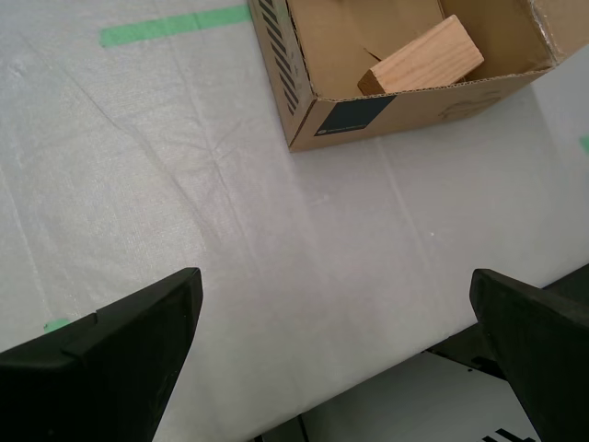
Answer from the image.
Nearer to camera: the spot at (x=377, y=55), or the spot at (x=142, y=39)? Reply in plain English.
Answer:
Of the spot at (x=377, y=55) and the spot at (x=142, y=39), the one in front from the camera's view is the spot at (x=142, y=39).
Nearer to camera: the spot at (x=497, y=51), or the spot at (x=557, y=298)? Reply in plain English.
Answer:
Of the spot at (x=497, y=51) and the spot at (x=557, y=298), the one in front from the camera's view is the spot at (x=557, y=298).
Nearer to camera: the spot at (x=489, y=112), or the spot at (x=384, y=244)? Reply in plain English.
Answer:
Of the spot at (x=489, y=112) and the spot at (x=384, y=244), the one in front from the camera's view is the spot at (x=384, y=244).
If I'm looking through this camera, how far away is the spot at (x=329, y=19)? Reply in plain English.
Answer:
Measured from the camera, the spot at (x=329, y=19) is 39.2 cm away.
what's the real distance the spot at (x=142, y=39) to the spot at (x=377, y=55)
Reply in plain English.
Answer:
The 3D distance between the spot at (x=142, y=39) and the spot at (x=377, y=55) comes to 24.4 cm.
